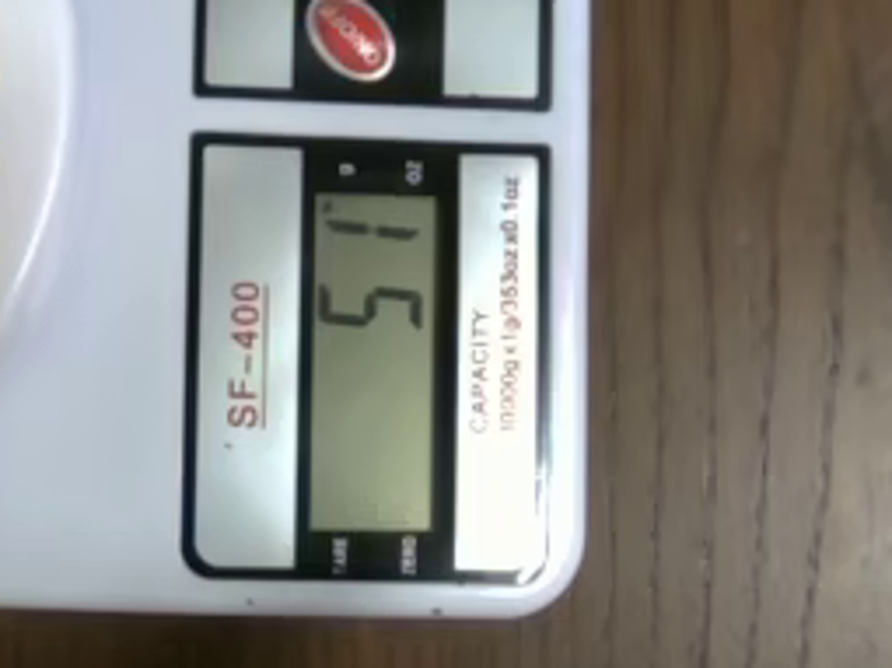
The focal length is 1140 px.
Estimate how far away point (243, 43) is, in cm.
17.7
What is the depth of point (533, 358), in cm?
17.5
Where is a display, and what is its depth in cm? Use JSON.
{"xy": [372, 229], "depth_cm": 17.6}
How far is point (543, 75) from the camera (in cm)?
17.9
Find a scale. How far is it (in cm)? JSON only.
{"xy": [208, 396], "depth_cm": 17.4}
